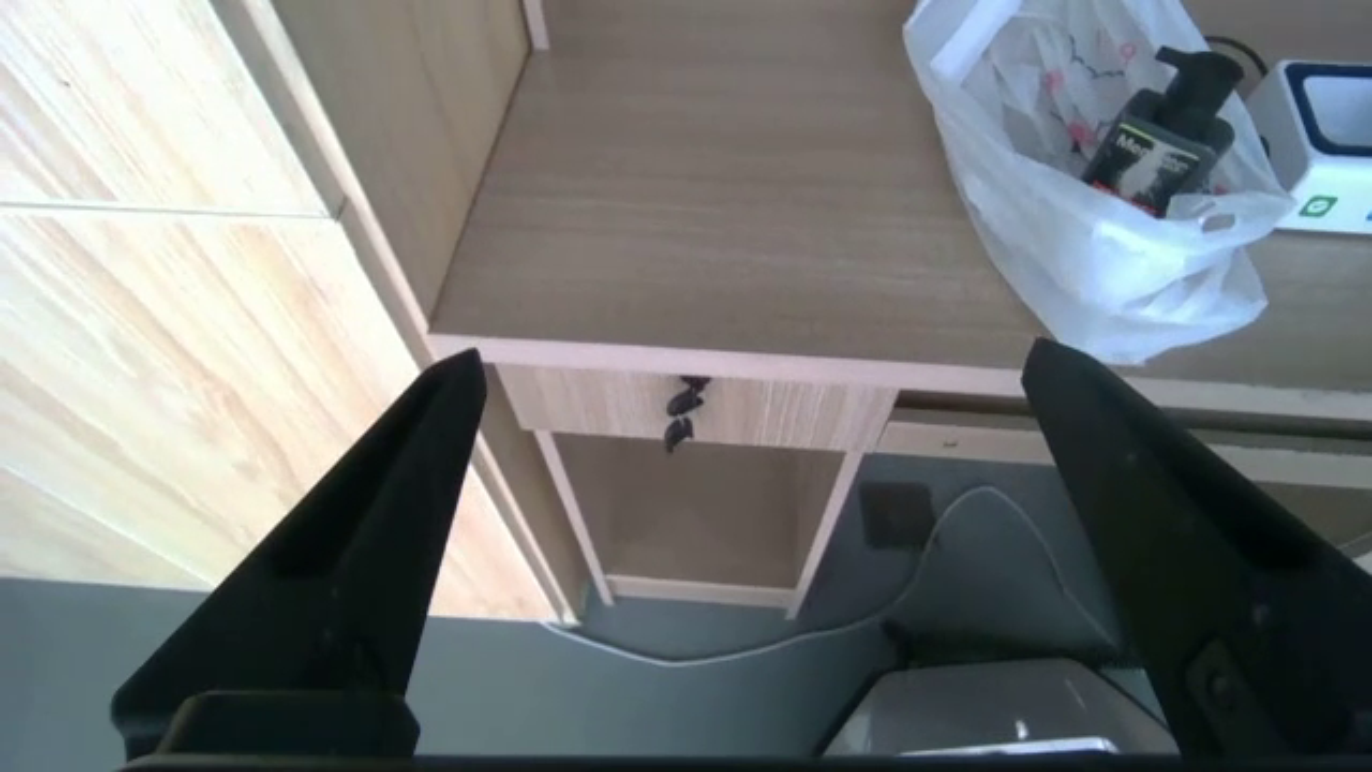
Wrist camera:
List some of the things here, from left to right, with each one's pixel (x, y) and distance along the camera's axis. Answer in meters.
- wooden cabinet: [106, 104], 0.310 m
- wooden cabinet: [172, 384], 0.510 m
- white plastic bag: [1021, 93], 0.589 m
- black pump bottle: [1158, 149], 0.433 m
- white electronic device: [1313, 119], 0.492 m

